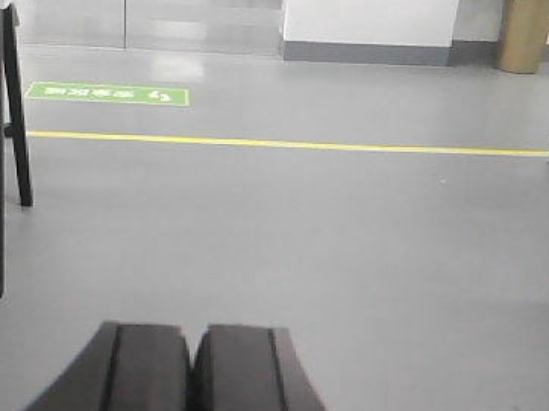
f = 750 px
Report the depth value at the point at (398, 307).
1: 5.62m 2: 3.37m 3: 2.02m
3
What's the depth of the point at (128, 255) in this frame?
1: 1.03m 2: 4.40m 3: 2.13m
3
distance the floor at (392, 281) and the point at (128, 255)
1: 1.10m 2: 0.75m
2
